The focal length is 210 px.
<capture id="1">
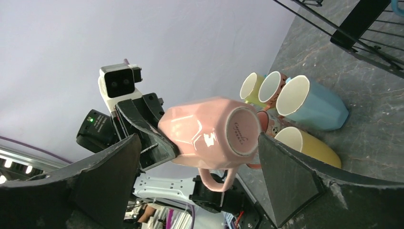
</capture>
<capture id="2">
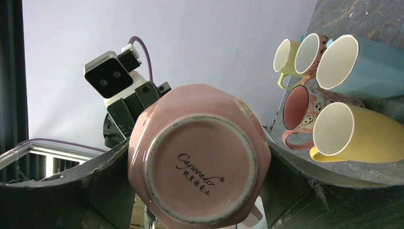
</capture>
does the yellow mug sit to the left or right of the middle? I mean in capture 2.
right
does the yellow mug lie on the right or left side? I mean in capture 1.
right
